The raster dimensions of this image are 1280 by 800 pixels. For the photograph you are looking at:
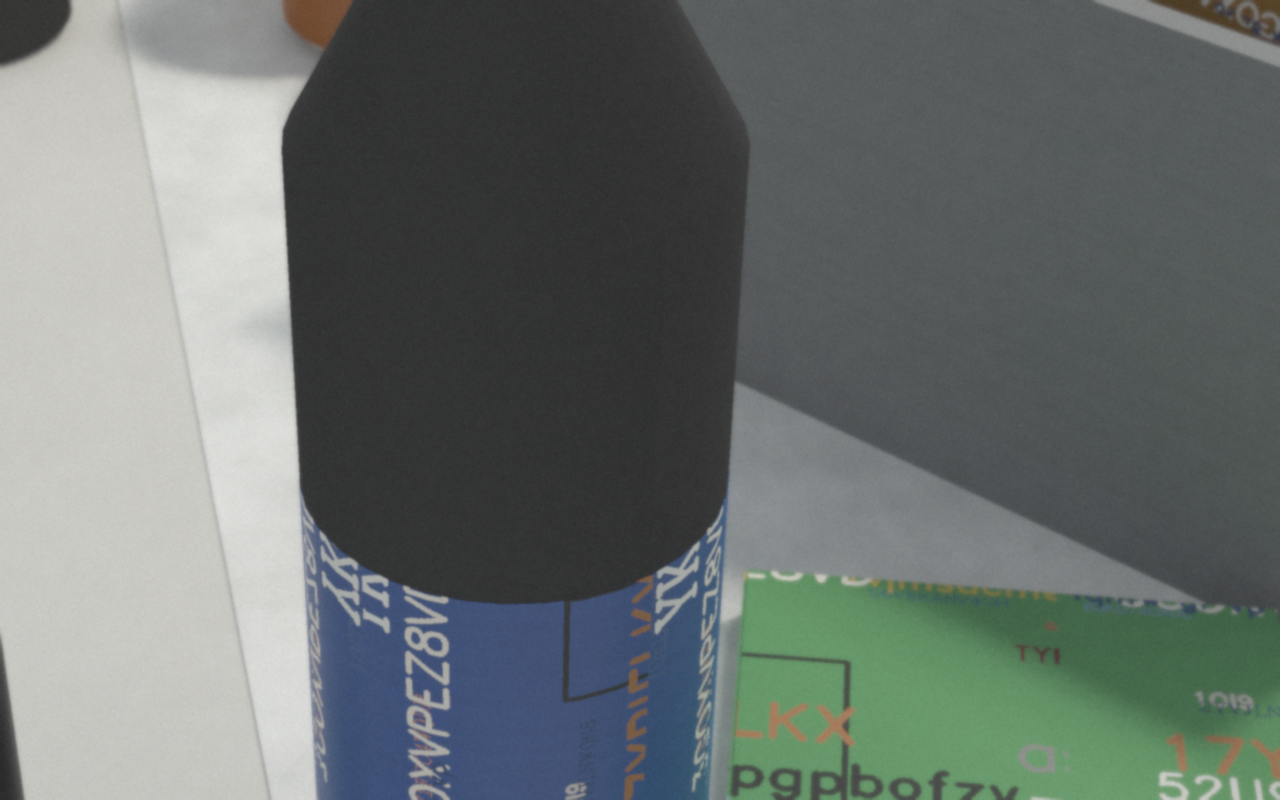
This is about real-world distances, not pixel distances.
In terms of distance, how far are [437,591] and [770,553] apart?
0.272 metres

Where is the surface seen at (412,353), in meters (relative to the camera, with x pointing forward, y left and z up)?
(0.476, 0.041, 0.008)

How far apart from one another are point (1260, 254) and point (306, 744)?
0.282 m

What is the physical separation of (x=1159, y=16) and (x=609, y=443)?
0.261 meters

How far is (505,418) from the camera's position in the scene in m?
0.480

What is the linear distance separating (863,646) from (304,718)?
151 mm

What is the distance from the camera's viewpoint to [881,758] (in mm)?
675

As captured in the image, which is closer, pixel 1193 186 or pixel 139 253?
pixel 1193 186

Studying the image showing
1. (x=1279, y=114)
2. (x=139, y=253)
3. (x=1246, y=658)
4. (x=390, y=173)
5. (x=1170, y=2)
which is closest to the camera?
(x=390, y=173)

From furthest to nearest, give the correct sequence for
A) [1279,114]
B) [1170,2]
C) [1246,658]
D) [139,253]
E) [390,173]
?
[139,253], [1170,2], [1246,658], [1279,114], [390,173]

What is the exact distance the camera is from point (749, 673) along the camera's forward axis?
70.0 cm

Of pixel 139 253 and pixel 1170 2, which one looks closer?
pixel 1170 2

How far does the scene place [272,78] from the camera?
3.245 feet

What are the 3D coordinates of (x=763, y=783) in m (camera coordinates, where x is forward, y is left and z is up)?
(0.666, -0.031, -0.097)

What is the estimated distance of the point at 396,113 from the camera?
463 millimetres

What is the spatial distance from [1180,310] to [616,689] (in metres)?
0.255

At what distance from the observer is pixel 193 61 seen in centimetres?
99.8

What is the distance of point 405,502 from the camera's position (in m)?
0.497

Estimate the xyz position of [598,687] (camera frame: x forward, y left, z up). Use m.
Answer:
(0.523, 0.008, -0.057)

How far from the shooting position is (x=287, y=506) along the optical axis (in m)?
0.779

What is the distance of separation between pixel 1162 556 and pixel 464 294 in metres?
0.350

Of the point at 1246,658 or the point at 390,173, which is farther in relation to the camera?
the point at 1246,658

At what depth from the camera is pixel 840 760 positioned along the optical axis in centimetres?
67.4
